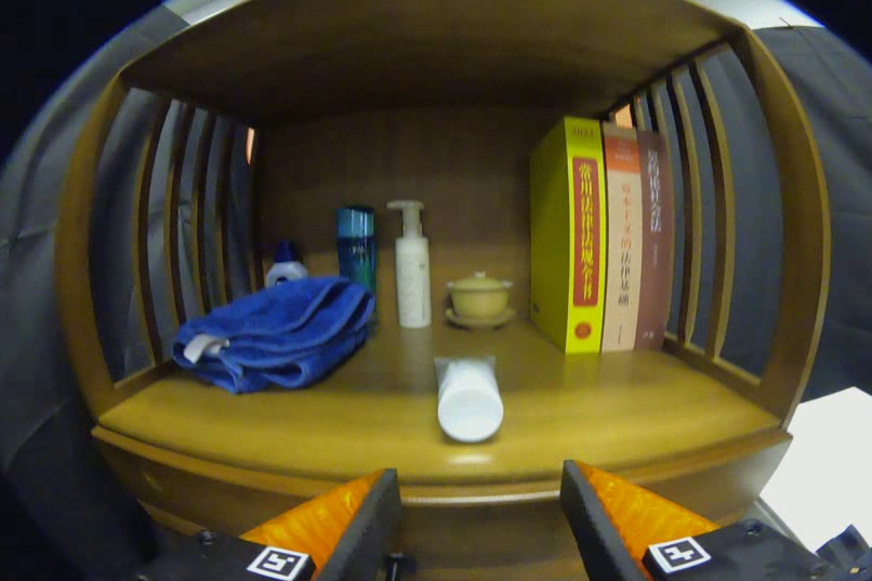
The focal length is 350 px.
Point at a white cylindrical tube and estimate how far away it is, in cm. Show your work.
Pixel: (468, 399)
Opposite edges: (437, 401), (500, 398)
Span in pixels = sqrt((500 - 437)**2 + (401 - 398)**2) = 63 px
Actual span ~ 3.5 cm
Distance = focal length * actual span / span in pixels = 350 * 3.5 / 63 = 19.4 cm
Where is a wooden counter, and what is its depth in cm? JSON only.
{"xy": [618, 418], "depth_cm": 21.7}
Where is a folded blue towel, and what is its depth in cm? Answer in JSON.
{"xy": [278, 333], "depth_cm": 26.5}
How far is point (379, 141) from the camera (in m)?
0.419
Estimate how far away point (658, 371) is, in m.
0.291
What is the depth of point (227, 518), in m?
0.144
